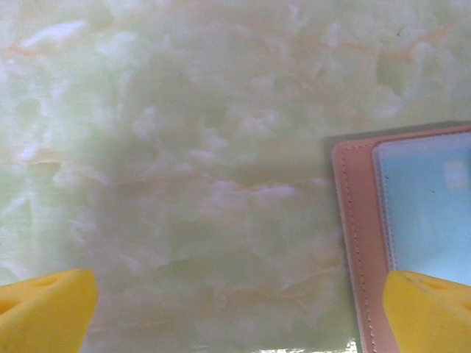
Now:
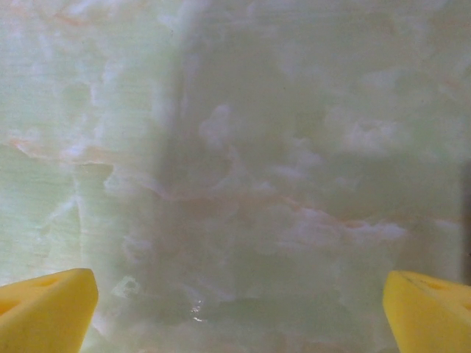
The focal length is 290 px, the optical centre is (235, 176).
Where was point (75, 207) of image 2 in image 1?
[27, 201]
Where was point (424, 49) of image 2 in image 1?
[289, 60]
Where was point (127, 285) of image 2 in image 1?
[76, 263]
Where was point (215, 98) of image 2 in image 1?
[143, 103]
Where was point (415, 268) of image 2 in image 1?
[305, 216]
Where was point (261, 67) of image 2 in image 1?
[177, 78]
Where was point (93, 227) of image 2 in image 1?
[44, 217]
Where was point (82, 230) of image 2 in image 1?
[34, 220]
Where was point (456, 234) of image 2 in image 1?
[329, 187]
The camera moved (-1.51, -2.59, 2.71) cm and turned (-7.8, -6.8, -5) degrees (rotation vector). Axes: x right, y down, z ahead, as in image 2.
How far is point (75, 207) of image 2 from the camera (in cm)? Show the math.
In image 1: (27, 201)
Lens distortion: small
With the camera's turn undone = (27, 201) rotated by (7.8, 6.8, 5) degrees = (75, 146)
Disparity in y = 146 - 207 = -61 px
Pixels from centre = 146 - 176 = -30 px
Depth = (focal length · move down - pixels from centre · move ahead) / disparity = (290 · (-2.59) - (-30) · 2.71) / (-61) = (-751.1 - (-81.3)) / (-61) = -669.8 / (-61) = 11.0 cm
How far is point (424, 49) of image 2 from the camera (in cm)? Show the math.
In image 1: (289, 60)
Lens distortion: small
With the camera's turn undone = (289, 60) rotated by (7.8, 6.8, 5) degrees = (344, 14)
Disparity in x = 344 - 424 = -80 px
Pixels from centre = 344 - 235 = 109 px
Depth = (focal length · move right - pixels from centre · move ahead) / disparity = (290 · (-1.51) - 109 · 2.71) / (-80) = (-437.9 - 295.39) / (-80) = -733.29 / (-80) = 9.2 cm
